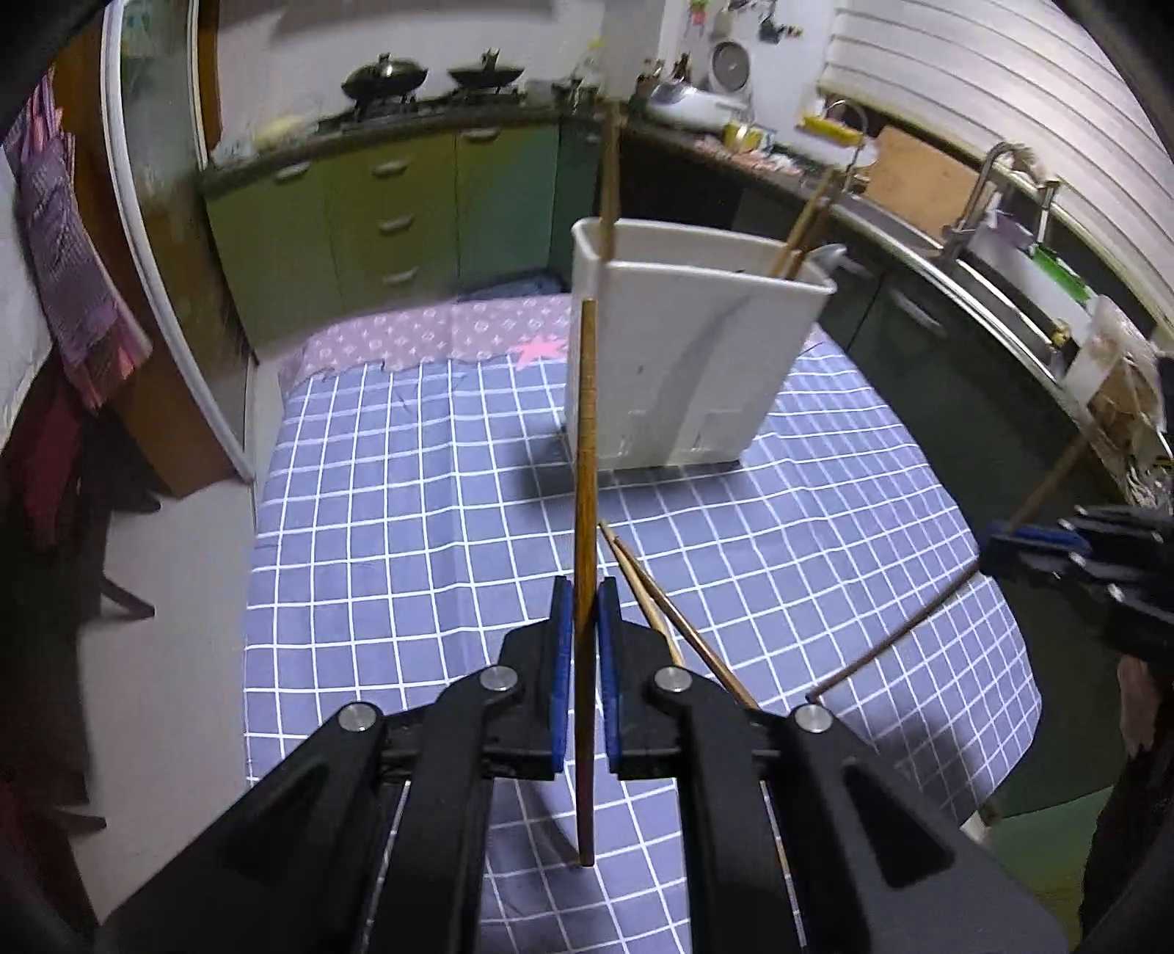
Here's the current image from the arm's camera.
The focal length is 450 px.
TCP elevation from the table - 121 mm
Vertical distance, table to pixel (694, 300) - 140 mm
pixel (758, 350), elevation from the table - 109 mm
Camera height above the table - 246 mm
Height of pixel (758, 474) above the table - 0 mm
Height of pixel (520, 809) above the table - 0 mm
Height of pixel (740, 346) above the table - 112 mm
